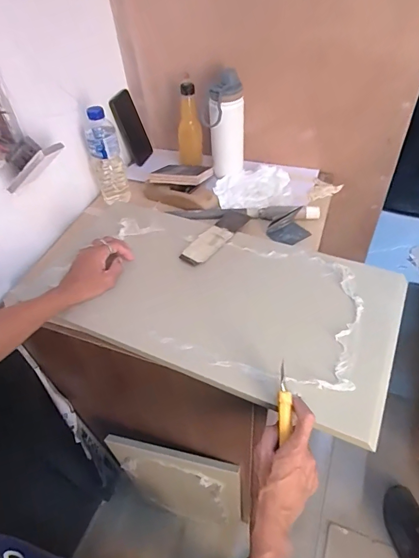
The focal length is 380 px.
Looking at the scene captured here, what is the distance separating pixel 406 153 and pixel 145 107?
1772mm

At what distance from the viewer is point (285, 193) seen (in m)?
0.869

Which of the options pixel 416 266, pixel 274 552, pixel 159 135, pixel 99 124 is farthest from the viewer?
pixel 416 266

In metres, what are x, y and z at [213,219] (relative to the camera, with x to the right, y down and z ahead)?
(0.008, -0.127, 0.813)

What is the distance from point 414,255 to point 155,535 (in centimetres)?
188.2

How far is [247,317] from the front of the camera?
0.606 m

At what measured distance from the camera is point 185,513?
1164mm

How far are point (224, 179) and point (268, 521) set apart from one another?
721 millimetres

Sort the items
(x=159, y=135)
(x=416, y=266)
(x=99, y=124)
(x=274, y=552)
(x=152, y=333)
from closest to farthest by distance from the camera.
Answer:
(x=274, y=552), (x=152, y=333), (x=99, y=124), (x=159, y=135), (x=416, y=266)

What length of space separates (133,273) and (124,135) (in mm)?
505

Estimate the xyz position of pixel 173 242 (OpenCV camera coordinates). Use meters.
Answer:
(-0.071, -0.072, 0.741)

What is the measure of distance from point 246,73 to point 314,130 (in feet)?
0.681

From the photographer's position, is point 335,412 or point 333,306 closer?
point 335,412

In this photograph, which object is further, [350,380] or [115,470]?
[115,470]

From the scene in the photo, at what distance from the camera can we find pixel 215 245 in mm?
734

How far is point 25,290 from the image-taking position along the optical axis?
69.0cm

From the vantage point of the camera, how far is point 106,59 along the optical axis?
1.153 meters

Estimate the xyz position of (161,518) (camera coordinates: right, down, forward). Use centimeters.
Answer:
(-16.5, 82.3, 130.2)

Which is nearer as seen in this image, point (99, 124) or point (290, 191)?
point (99, 124)

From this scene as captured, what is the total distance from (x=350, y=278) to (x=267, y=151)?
45.9 cm

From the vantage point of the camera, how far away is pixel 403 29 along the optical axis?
685 mm

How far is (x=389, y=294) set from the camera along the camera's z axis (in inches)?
24.02

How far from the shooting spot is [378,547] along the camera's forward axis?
116.5cm
